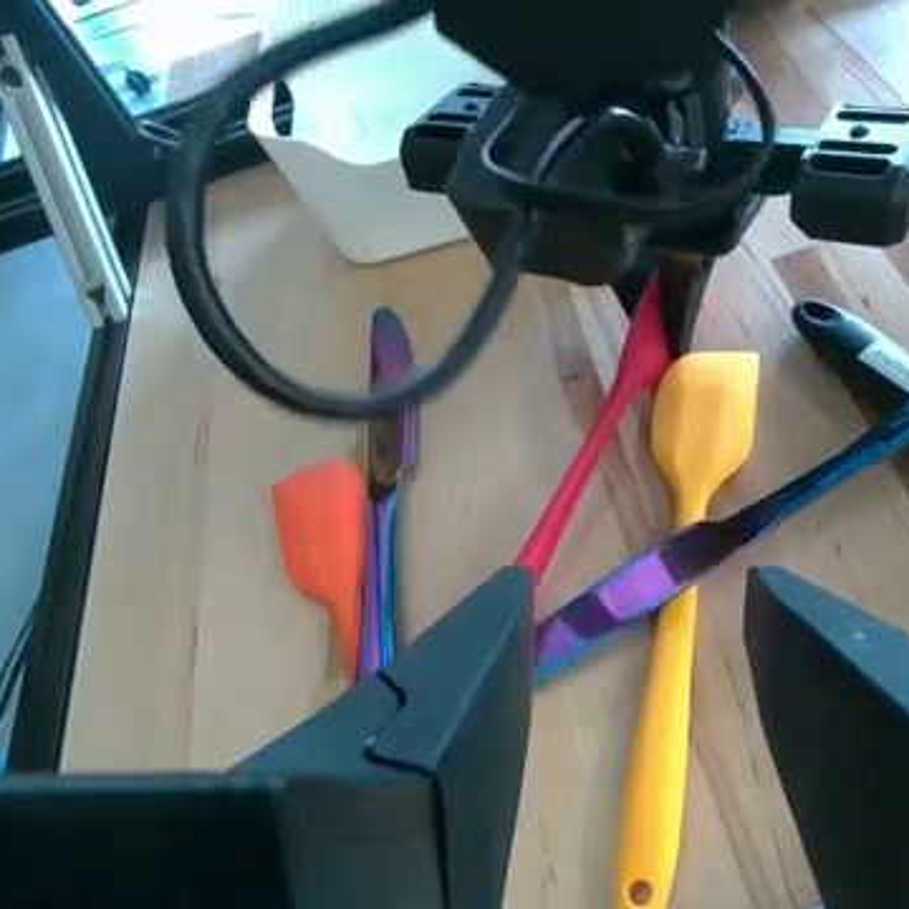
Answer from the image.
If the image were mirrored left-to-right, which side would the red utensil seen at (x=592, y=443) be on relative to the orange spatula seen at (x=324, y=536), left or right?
left
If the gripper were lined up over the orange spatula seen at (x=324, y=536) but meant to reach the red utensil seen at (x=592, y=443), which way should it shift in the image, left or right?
right
